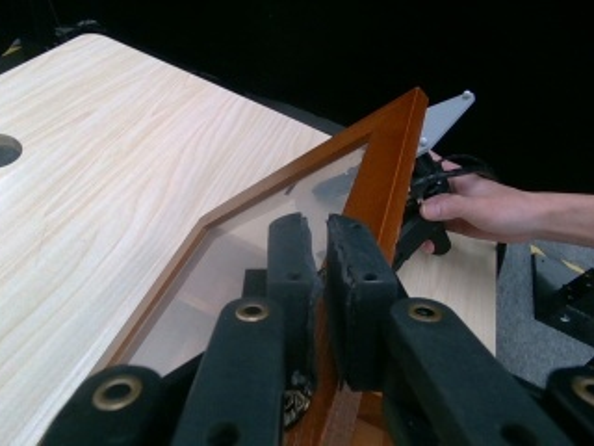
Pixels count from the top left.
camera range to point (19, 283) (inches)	11.9
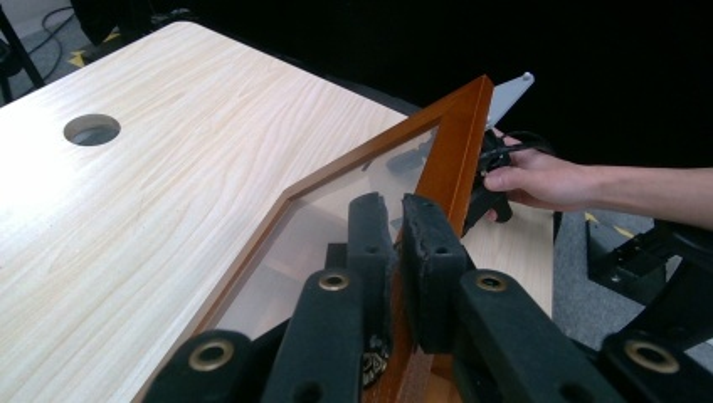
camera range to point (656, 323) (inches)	18.2
